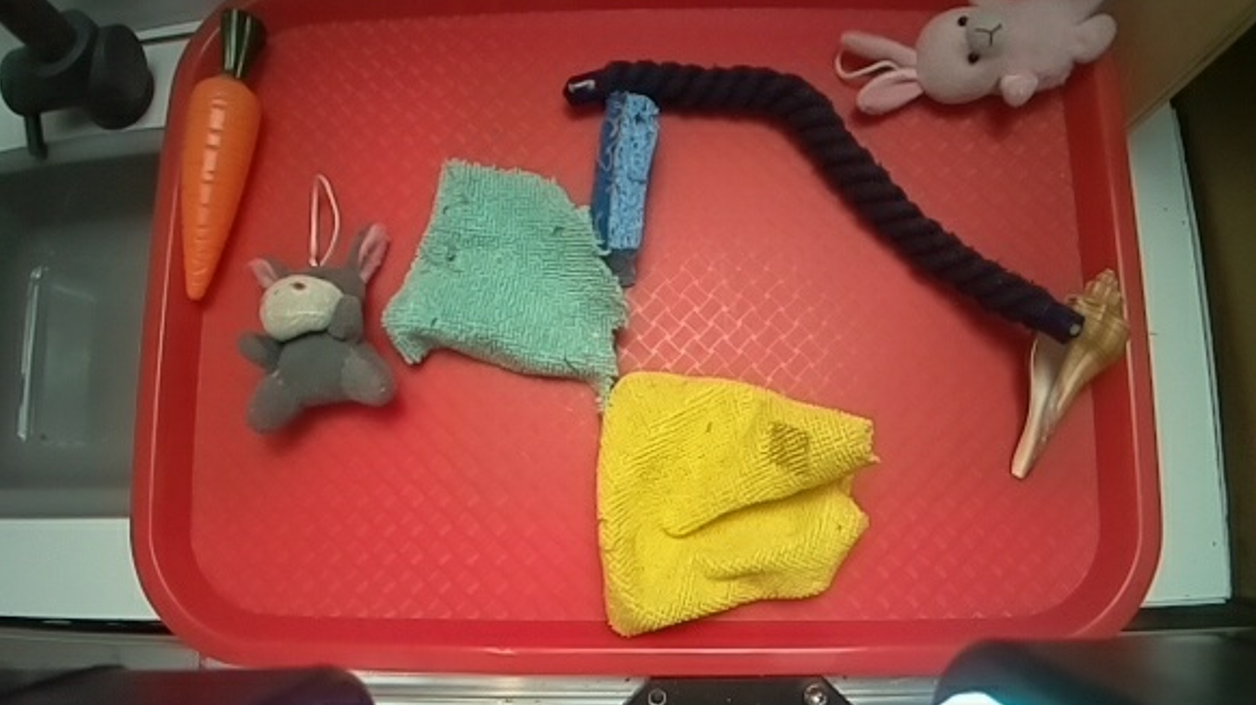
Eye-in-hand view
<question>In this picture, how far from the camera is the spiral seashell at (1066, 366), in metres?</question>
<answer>Around 0.275 metres</answer>
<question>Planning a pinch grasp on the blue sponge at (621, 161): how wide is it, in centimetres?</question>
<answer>Around 2.3 centimetres</answer>
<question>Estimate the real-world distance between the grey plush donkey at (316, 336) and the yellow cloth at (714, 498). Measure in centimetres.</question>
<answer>Around 17.1 centimetres</answer>
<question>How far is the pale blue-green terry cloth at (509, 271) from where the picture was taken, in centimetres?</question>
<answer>Around 29.0 centimetres</answer>
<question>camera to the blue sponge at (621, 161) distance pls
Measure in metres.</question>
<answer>Around 0.286 metres</answer>
